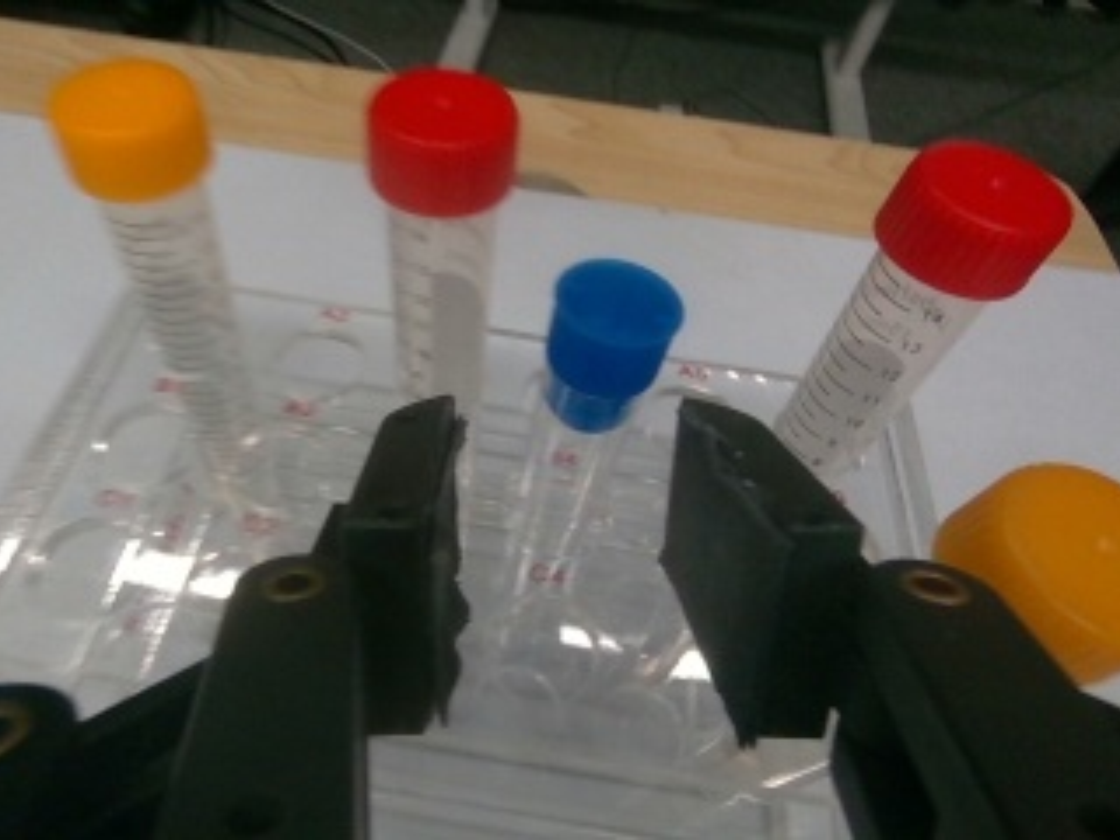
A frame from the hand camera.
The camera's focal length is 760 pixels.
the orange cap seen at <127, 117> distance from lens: 10.5 centimetres
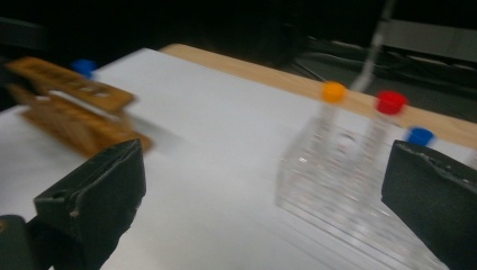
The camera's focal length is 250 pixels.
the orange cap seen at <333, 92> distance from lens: 21.4 centimetres
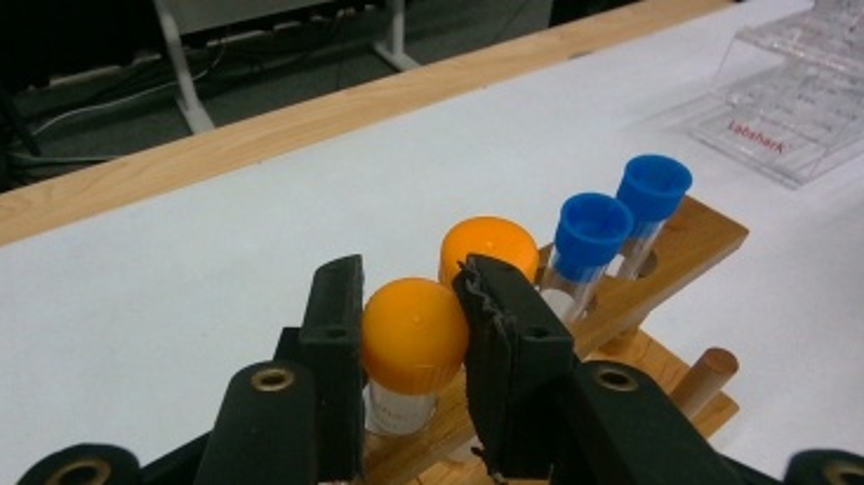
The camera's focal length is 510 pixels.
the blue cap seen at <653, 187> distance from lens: 13.8 centimetres
